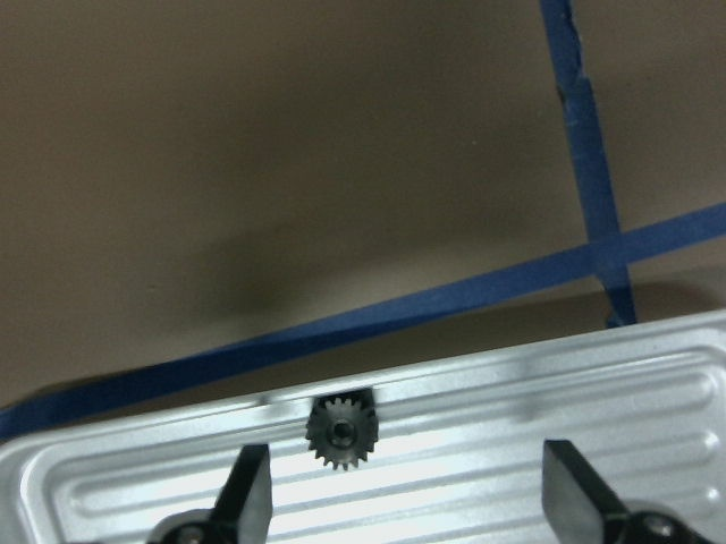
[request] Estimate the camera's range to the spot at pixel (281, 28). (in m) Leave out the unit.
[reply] 0.149
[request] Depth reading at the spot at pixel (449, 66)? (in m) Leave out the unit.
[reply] 0.151
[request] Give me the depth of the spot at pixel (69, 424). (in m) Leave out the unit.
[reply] 0.166
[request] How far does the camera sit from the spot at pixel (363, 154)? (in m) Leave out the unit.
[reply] 0.155
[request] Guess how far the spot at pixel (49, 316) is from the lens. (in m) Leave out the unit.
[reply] 0.160
